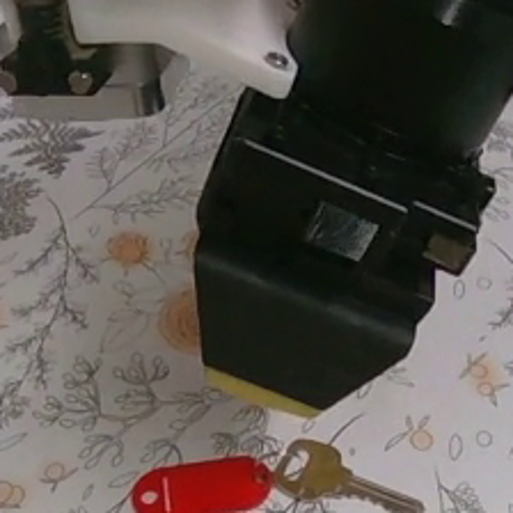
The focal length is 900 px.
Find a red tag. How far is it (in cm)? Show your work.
Location: (198, 491)
Edges: (131, 501), (269, 478)
Size in the image = sqrt((269 - 131)^2 + (501 - 478)^2) = 140 px
True size ≈ 4.9 cm
Depth = focal length * true size / size in the image = 900 * 4.9 / 140 = 31.5 cm
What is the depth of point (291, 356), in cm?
23.5
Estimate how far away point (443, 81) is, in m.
0.199
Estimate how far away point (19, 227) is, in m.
0.405
